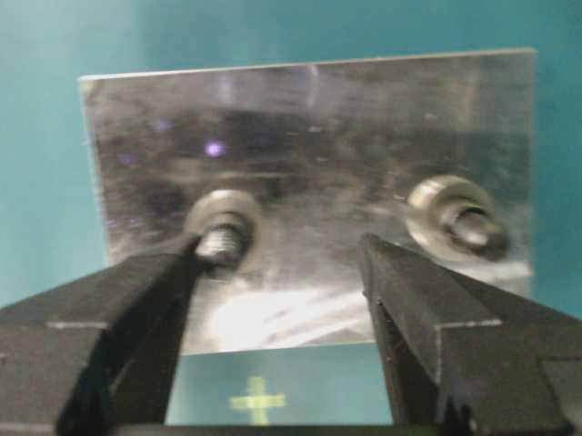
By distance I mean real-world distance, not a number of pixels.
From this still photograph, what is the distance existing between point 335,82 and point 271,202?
0.146 feet

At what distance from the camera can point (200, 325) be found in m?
0.21

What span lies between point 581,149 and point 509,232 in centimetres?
5.0

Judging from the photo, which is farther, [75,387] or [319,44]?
[319,44]

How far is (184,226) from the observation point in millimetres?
200

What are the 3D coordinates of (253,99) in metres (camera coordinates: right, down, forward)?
(-0.011, -0.041, 0.191)

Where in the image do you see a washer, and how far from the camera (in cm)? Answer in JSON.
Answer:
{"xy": [225, 219], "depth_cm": 17.1}

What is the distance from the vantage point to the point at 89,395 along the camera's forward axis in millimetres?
90

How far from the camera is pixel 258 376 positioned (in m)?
0.24

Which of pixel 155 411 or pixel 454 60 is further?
pixel 454 60

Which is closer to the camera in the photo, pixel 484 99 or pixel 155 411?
pixel 155 411

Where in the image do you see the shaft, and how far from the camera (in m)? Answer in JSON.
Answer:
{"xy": [219, 243], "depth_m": 0.152}

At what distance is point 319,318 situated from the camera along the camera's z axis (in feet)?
0.69

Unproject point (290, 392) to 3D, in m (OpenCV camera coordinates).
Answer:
(0.001, 0.069, 0.244)

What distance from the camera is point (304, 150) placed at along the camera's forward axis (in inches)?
7.72

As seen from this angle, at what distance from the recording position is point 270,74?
0.19 metres

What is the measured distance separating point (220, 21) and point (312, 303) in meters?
0.10

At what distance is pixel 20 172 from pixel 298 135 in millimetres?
105

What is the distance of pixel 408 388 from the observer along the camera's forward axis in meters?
0.12
